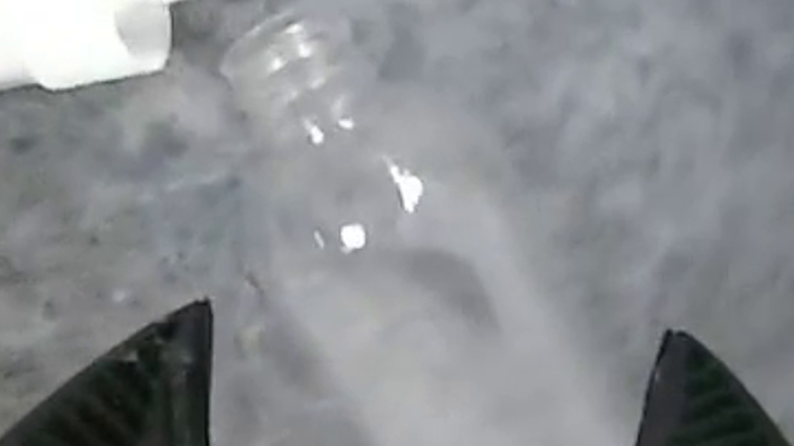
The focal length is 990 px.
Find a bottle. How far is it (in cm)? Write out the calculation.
Position in the image: (388, 260)
Edge pixels: (334, 388), (542, 293)
Apparent size = sqrt((542 - 334)**2 + (388 - 293)**2) = 229 px
True size ~ 4.4 cm
Depth = focal length * true size / apparent size = 990 * 4.4 / 229 = 19.0 cm
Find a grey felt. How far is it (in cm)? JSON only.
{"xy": [726, 40], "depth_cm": 16.1}
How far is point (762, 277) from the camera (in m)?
0.177
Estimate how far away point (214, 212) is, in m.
0.180
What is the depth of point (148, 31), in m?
0.158
